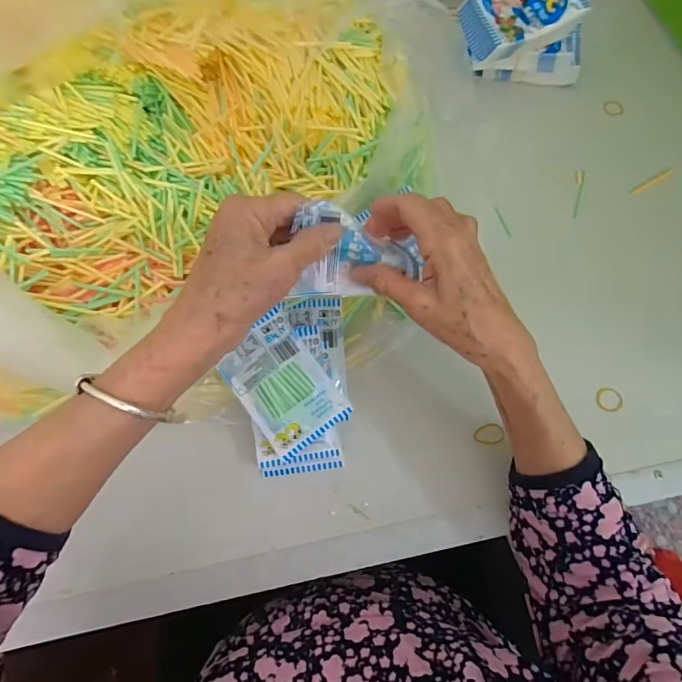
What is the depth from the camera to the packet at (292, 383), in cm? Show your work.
Edge pixels: (251, 327), (326, 432)
True size across the view ≈ 10.1 cm
Apparent size = √((326 − 251)² + (432 − 327)²) = 129 px
Focal length ≈ 440 px
Distance from the camera = focal length × true size ÷ apparent size = 440 × 10.1 ÷ 129 = 34.4 cm
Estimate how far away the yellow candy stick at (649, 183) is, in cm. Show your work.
Edge pixels: (630, 194), (673, 170)
True size across the view ≈ 5.2 cm
Apparent size = √((673 − 630)² + (194 − 170)²) = 49 px
Distance from the camera = focal length × true size ÷ apparent size = 440 × 5.2 ÷ 49 = 46.7 cm
